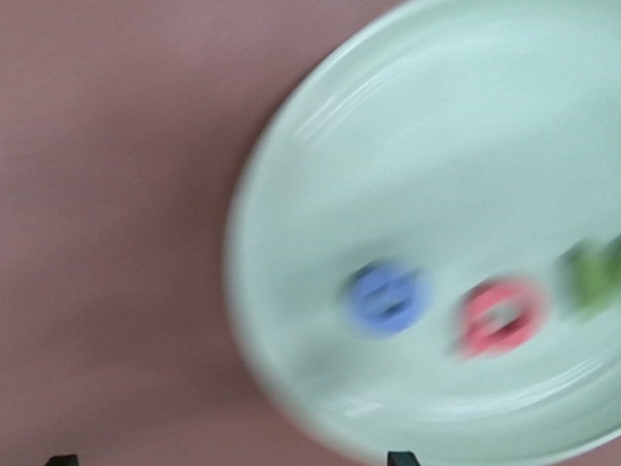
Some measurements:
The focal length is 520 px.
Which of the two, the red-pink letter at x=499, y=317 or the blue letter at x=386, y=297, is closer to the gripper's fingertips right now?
blue letter
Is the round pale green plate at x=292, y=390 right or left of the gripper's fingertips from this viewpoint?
right
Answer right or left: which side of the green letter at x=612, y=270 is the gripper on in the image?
left
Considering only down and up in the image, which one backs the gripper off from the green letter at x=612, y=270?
down
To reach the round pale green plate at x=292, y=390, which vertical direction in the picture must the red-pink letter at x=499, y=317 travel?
down
